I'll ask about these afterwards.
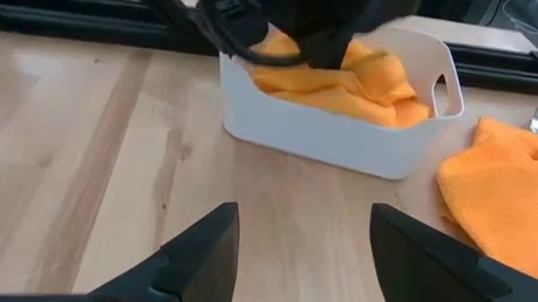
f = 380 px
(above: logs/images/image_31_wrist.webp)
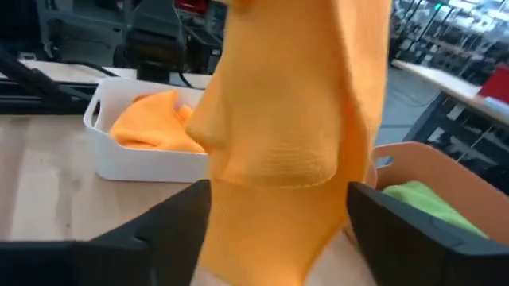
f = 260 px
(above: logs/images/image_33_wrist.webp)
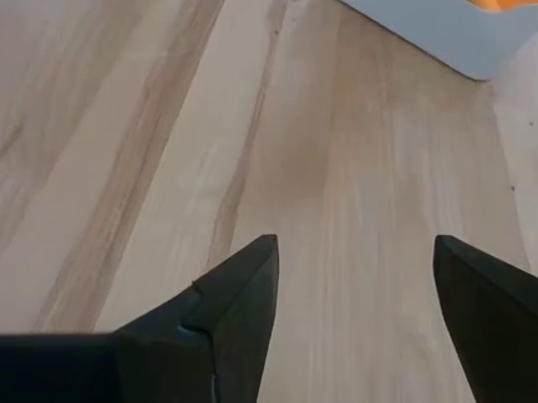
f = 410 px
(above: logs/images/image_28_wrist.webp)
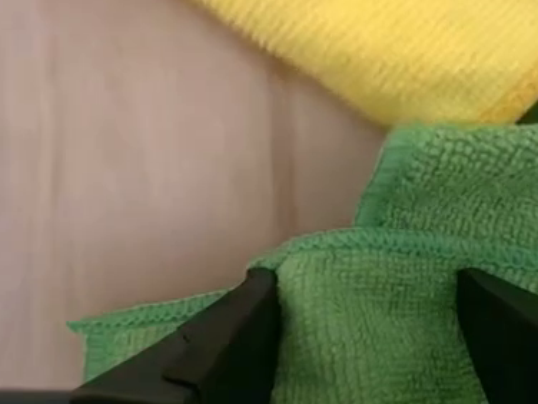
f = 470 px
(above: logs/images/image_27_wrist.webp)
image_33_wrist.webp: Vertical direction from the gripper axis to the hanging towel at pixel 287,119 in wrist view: up
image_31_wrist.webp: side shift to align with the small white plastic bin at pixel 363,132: 6.1 cm to the right
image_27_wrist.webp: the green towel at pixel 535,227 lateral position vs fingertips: 3.7 cm to the right
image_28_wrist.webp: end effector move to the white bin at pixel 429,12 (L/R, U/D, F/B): 8.0 cm to the right; 6.9 cm up; 26.5 cm forward
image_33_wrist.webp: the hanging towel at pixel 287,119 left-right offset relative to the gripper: 0.3 cm to the right
